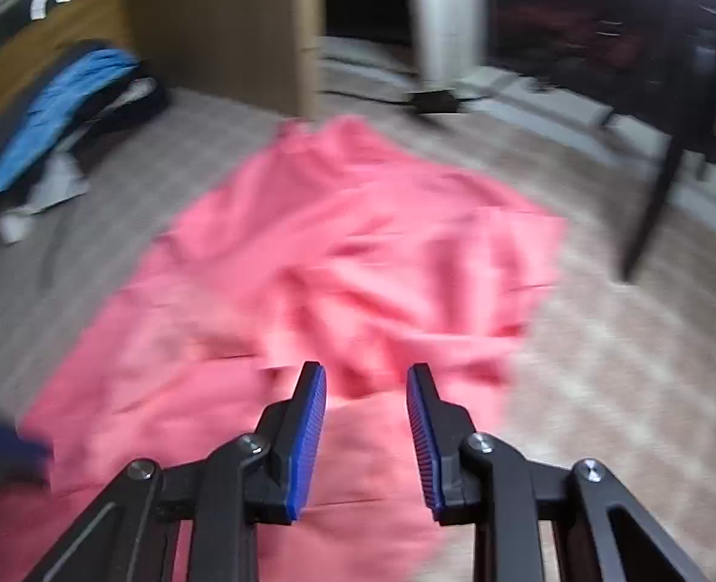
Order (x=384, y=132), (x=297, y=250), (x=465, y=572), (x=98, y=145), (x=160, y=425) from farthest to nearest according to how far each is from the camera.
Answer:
(x=98, y=145), (x=384, y=132), (x=297, y=250), (x=160, y=425), (x=465, y=572)

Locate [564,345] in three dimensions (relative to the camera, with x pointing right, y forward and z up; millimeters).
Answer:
(107, 172, -29)

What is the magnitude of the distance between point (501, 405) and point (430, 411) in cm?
9.2

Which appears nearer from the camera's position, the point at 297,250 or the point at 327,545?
the point at 327,545

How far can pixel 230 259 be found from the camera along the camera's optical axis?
228mm

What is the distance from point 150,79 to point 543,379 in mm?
525

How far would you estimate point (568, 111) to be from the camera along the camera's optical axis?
27.4cm

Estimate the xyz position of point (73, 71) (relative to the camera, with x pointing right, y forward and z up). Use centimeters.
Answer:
(-32.9, 27.9, 24.6)

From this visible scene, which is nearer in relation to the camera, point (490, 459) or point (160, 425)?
point (490, 459)

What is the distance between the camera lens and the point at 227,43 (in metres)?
0.334

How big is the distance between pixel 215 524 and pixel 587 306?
0.202m

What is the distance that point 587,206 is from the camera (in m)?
0.221

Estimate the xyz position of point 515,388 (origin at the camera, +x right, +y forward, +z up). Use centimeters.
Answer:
(7.6, 16.6, -4.8)

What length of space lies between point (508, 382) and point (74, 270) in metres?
0.354

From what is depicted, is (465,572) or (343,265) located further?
(343,265)

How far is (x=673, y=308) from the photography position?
16.9 cm

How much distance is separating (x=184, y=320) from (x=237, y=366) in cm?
5.0

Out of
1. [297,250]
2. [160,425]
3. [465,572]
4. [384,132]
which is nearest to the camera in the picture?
[465,572]

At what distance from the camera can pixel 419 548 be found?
5.22 inches

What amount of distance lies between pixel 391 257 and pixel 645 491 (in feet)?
0.627

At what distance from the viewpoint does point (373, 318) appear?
194mm

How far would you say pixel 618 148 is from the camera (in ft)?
0.803

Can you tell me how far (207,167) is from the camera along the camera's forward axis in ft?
1.037
